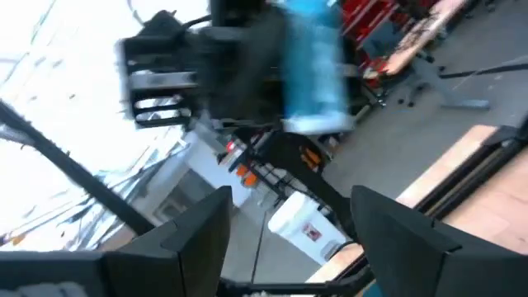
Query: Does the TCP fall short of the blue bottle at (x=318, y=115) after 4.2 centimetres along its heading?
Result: no
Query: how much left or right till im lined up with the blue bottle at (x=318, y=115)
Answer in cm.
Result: It's 1.3 centimetres right.
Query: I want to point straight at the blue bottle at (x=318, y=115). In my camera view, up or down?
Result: Up from the camera's view.
